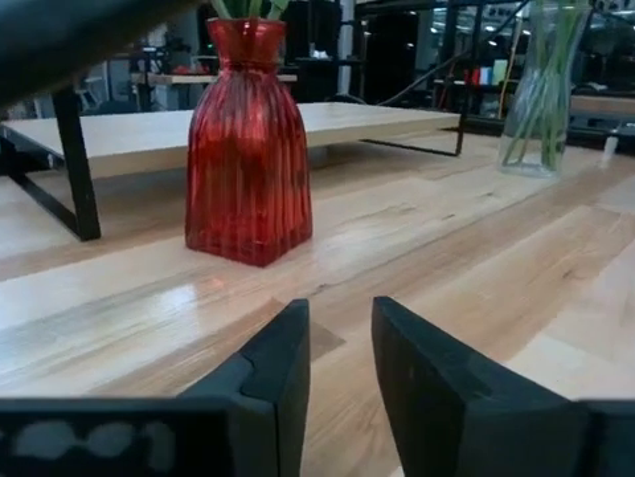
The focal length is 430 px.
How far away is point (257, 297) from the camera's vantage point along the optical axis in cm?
17.0

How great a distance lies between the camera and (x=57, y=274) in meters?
0.18

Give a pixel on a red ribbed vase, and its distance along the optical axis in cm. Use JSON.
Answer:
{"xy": [246, 146], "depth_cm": 19.3}

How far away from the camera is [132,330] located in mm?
145

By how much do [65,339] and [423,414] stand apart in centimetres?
12.3

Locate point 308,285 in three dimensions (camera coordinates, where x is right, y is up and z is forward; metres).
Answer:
(-0.004, -0.020, 0.180)

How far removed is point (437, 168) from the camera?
14.57 inches

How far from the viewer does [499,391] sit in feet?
0.20

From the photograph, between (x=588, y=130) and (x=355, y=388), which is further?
(x=588, y=130)

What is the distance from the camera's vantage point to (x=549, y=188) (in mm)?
328

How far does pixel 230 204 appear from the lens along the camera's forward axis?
0.20 metres

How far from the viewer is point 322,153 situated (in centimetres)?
42.5

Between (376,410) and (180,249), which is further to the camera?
(180,249)

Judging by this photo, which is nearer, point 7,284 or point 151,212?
point 7,284

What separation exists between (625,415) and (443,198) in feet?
0.88

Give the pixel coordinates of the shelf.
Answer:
[316,126]

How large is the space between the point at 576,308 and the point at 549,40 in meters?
0.31

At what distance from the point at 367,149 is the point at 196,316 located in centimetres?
32.8

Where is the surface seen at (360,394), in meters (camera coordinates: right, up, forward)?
(0.012, -0.044, 0.122)
